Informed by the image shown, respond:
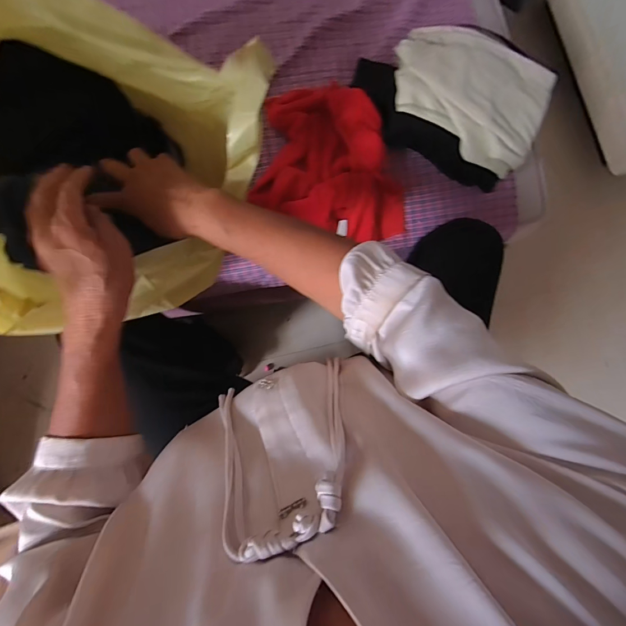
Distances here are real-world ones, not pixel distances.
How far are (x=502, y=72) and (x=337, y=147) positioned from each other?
24.7 cm

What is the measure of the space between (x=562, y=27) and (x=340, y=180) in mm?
1131

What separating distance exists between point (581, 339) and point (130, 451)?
1.36 m

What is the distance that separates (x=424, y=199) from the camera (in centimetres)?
56.4

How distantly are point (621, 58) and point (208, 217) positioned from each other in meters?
1.19

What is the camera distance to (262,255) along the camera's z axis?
32.4cm

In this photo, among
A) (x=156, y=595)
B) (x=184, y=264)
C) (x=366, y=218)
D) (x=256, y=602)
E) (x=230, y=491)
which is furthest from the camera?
(x=366, y=218)

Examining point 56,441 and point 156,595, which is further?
point 56,441

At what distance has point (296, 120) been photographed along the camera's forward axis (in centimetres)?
52.5

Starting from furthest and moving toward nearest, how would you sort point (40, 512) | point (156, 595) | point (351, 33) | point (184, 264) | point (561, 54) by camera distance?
point (561, 54)
point (351, 33)
point (184, 264)
point (40, 512)
point (156, 595)

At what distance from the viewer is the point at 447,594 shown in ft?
0.45

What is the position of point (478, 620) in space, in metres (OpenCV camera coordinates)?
(0.061, 0.113, 0.126)

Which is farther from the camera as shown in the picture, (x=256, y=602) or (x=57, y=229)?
(x=57, y=229)

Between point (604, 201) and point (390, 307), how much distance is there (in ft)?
3.92

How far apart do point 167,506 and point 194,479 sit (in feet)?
0.08

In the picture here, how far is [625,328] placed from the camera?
1103mm

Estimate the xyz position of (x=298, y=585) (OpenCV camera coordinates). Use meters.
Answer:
(-0.006, 0.123, 0.154)

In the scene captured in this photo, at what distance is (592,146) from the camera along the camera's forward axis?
1.02 meters

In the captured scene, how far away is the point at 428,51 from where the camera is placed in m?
0.47

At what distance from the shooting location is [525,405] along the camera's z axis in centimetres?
19.3

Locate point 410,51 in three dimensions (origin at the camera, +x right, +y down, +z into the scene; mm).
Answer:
(137, -366, 477)

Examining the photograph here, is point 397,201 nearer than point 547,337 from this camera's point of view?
Yes

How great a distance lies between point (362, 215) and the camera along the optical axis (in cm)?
52.9
